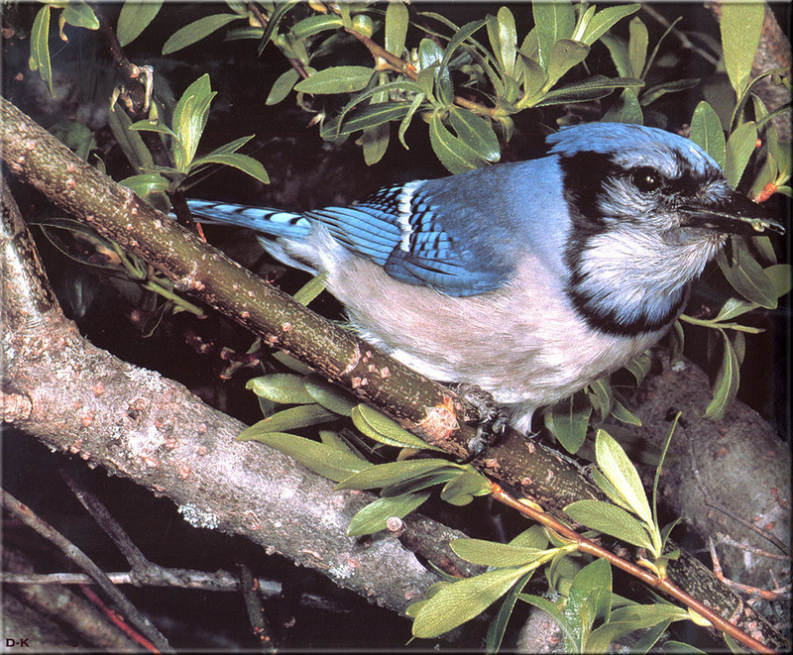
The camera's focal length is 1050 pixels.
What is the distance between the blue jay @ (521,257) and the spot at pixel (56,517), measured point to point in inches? They're about 7.4 inches apart.
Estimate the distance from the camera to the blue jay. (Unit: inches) I'd estimate 15.4 inches.
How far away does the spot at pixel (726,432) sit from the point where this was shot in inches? I'd say 16.7 inches.
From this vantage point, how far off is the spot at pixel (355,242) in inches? Close to 16.4 inches.
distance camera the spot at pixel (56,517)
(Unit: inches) 13.8 inches.
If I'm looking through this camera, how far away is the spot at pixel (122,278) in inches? Around 14.5 inches.
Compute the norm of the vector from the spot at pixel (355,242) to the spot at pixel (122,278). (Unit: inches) roughly 3.7 inches
